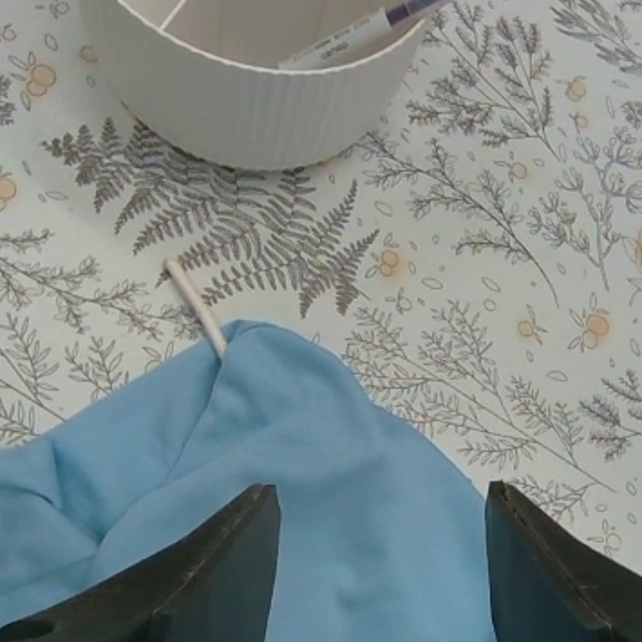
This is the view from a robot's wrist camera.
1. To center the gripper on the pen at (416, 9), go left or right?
Right
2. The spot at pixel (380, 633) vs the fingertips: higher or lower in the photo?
Lower
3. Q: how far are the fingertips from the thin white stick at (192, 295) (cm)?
~20.0 cm
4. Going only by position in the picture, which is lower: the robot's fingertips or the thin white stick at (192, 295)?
The robot's fingertips
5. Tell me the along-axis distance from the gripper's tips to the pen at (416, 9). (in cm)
~20.7 cm
